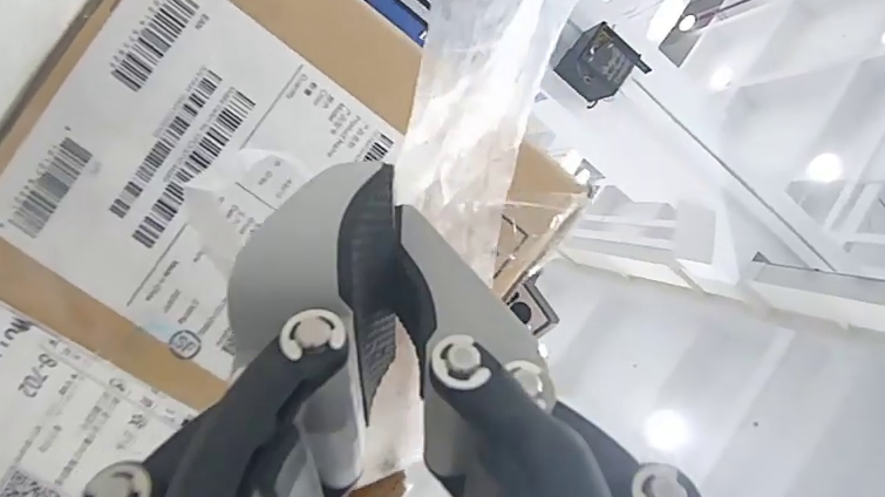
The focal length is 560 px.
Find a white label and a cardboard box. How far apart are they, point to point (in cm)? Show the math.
White label: pixel (182, 81), depth ≈ 17.0 cm
Cardboard box: pixel (52, 331), depth ≈ 17.8 cm
Gap in the image plane ≈ 9.1 cm
Depth gap = 17.8 - 17.0 = 0.8 cm
Distance = √(gap in the image plane² + depth gap²) = √(9.1² + 0.8²) = 9.1 cm
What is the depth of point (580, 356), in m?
6.868
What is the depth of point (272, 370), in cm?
8.4
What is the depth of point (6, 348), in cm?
17.7
